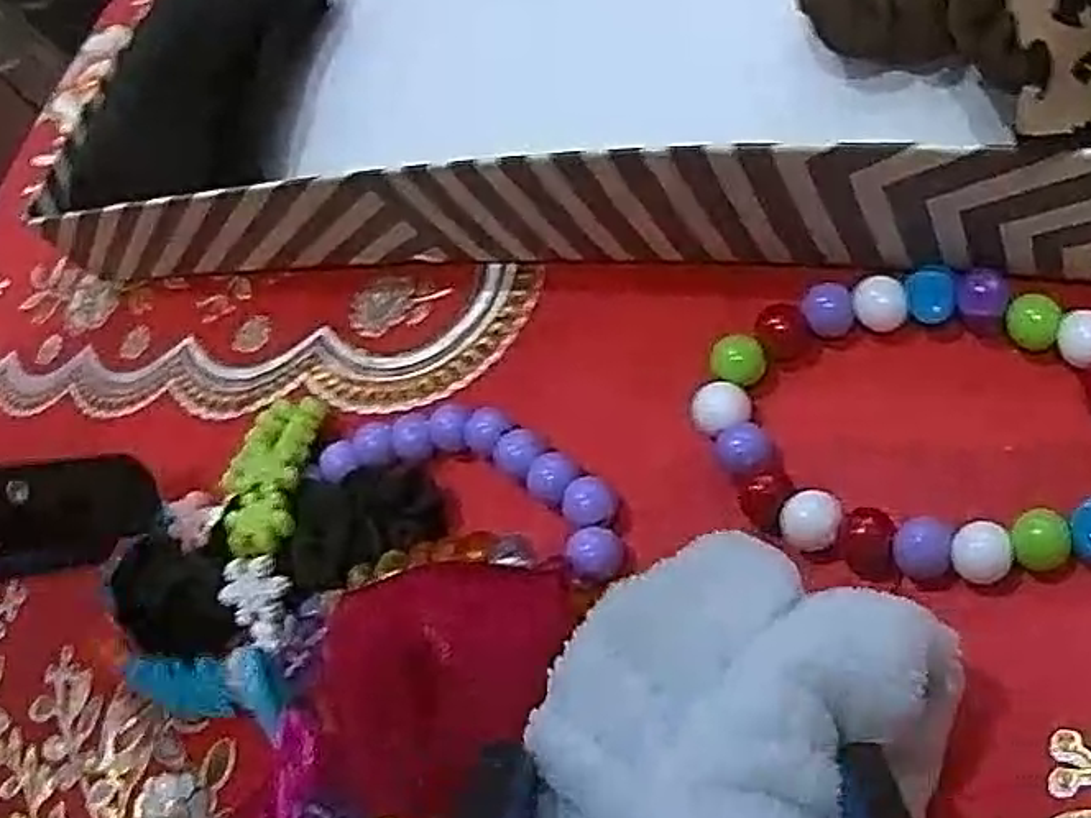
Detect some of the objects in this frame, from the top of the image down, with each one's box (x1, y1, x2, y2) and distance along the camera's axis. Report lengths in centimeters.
purple beaded bracelet: [315, 402, 626, 583], 16.8 cm
black scrunchie: [279, 465, 449, 595], 18.1 cm

